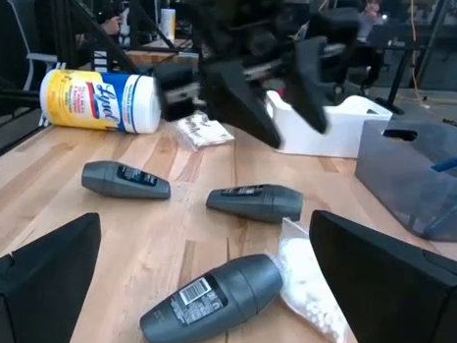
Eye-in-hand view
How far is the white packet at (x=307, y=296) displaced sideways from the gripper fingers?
Maybe 0.090 meters right.
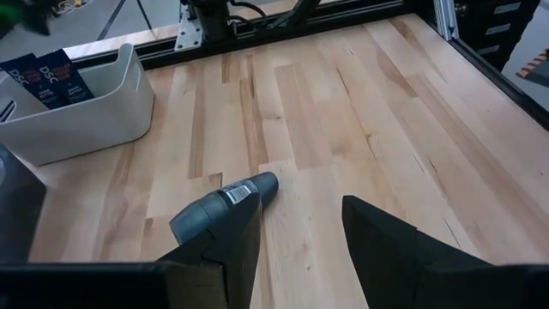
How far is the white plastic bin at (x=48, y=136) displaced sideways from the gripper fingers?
Maybe 0.301 meters left.
